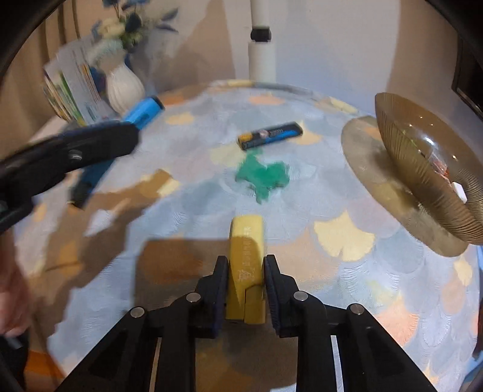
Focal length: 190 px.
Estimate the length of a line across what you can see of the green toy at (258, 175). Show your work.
Physical size ≈ 4.7 cm
Edge pixels: (239, 165), (280, 187)
Apparent size = sqrt((280 - 239)^2 + (187 - 165)^2) = 47 px
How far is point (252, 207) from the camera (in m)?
0.17
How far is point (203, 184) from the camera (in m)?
0.18
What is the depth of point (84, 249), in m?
0.14
